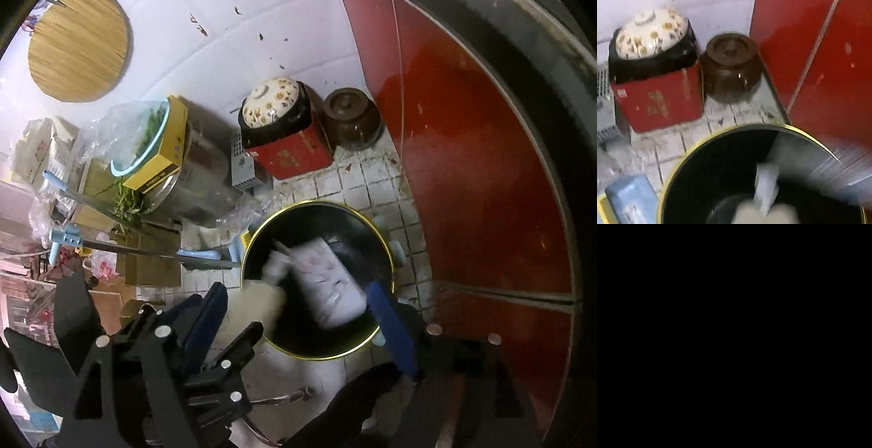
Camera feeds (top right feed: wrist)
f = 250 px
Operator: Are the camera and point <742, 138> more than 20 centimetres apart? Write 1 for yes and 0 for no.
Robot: 1
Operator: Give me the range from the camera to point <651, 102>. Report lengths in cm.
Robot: Roughly 72.7 centimetres.
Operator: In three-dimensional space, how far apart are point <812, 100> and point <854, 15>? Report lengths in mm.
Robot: Roughly 260 millimetres.
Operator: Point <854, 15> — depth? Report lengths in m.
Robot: Roughly 0.378 metres.
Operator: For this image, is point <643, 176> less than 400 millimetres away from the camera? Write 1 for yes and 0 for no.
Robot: 0
